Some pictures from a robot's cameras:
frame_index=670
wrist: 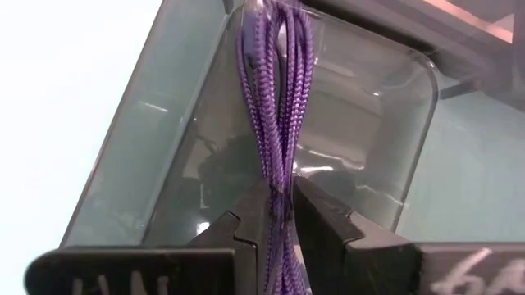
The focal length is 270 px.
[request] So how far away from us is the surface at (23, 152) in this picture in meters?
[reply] I'd estimate 0.122 m.
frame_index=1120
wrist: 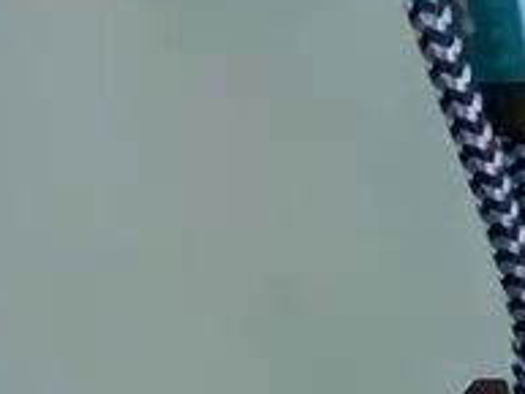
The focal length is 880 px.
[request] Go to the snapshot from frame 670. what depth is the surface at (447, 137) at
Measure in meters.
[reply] Close to 0.145 m.
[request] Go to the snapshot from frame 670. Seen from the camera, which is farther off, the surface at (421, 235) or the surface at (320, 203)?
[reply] The surface at (421, 235), it's more distant.
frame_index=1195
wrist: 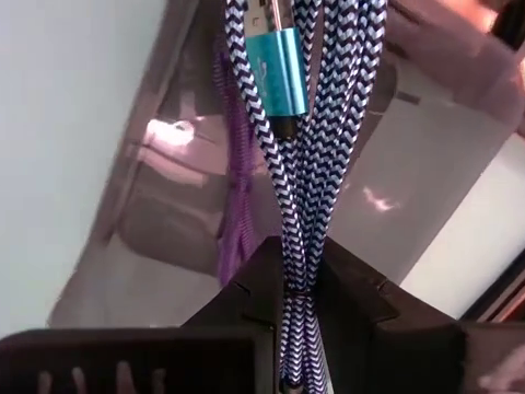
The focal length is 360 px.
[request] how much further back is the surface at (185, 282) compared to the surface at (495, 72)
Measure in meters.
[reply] Close to 0.062 m.
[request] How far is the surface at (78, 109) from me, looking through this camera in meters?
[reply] It's about 0.187 m away.
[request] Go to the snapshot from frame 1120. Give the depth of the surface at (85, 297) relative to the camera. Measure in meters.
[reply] 0.344 m.
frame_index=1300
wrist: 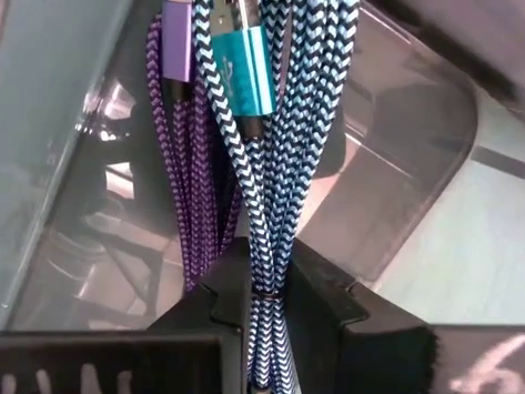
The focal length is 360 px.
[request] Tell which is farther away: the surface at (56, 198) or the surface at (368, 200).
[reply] That would be the surface at (368, 200).
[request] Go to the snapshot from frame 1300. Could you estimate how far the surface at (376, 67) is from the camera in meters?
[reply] About 0.109 m.
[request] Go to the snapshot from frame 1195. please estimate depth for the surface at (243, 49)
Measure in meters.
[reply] The camera is 0.075 m from the surface at (243, 49).
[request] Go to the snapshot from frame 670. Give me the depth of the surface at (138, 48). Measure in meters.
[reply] 0.130 m.
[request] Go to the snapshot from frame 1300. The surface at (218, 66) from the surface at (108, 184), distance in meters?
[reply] It comes to 0.051 m.
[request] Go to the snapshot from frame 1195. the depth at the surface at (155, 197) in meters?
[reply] That's 0.213 m.
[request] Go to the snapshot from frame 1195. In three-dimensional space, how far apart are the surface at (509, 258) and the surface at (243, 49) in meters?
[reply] It's about 0.286 m.
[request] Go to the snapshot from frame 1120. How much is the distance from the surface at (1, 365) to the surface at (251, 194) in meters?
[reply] The distance is about 0.106 m.
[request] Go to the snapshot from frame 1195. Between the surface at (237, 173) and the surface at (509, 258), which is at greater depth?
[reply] My answer is the surface at (509, 258).
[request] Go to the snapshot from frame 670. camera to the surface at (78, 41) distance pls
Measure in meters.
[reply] It's about 0.127 m away.
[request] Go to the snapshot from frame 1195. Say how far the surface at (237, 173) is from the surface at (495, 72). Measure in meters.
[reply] approx 0.146 m
